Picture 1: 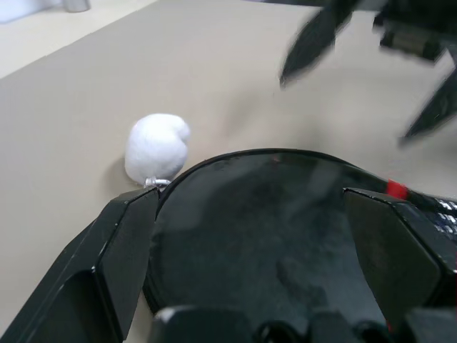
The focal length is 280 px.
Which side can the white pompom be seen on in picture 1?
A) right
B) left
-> B) left
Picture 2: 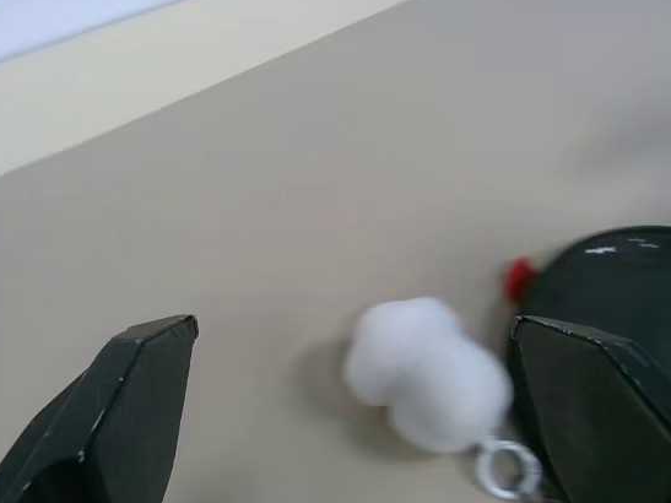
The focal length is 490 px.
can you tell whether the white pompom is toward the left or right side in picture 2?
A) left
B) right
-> B) right
